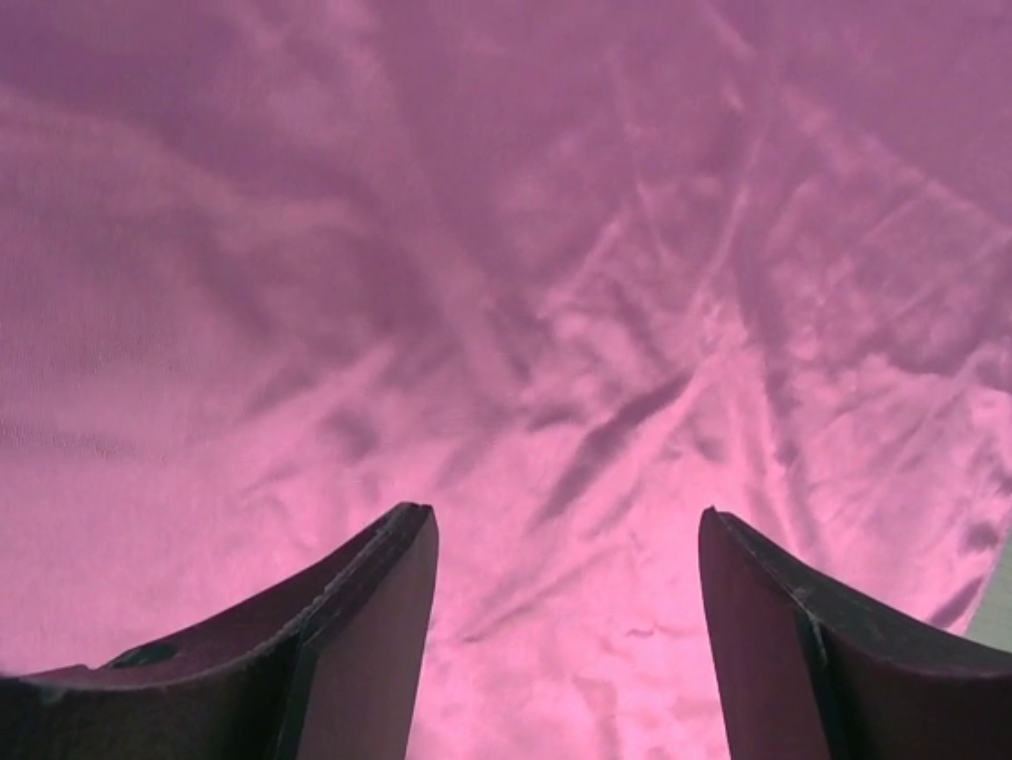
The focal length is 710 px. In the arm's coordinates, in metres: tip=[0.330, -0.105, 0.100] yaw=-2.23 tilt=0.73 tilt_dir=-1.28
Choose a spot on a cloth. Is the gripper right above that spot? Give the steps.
Cloth: at (574, 272)
Going straight down, the gripper lands at: (440, 420)
Error right in the image ≈ 0.046 m
Error up in the image ≈ 0.043 m
Image right, in the arm's axes = (cos(yaw), sin(yaw)) = (cos(-2.23), sin(-2.23)) = (-0.612, -0.790)
Image up, in the arm's axes = (-sin(yaw), cos(yaw)) = (0.790, -0.612)
Move = error right * image right + error up * image up = 0.046 * (-0.612, -0.790) + 0.043 * (0.790, -0.612) = (0.006, -0.063) m
Goal = tip + move = (0.330, -0.105) + (0.006, -0.063) = (0.336, -0.168) m
Distance to move = sqrt(0.006^2 + (-0.063)^2) = 0.063 m
Lined up (within 0.02 m)? 0.063 >= 0.02, so no
